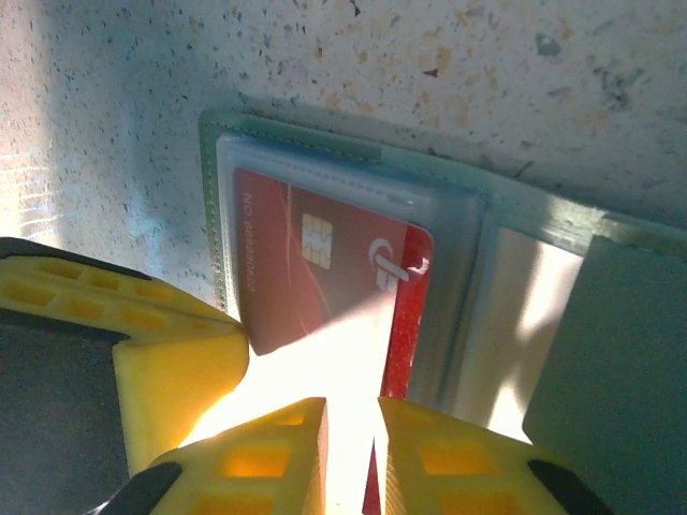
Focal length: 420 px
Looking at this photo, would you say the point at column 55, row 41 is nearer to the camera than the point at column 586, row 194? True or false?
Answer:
False
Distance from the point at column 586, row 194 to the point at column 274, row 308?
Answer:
7.5 cm
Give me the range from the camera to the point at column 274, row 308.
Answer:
11.0 cm
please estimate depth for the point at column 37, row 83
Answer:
21.1 cm
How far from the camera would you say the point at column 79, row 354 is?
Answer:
8.2 cm
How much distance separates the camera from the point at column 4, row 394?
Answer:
7.9 cm
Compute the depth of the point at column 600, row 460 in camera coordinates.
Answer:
6.9 cm
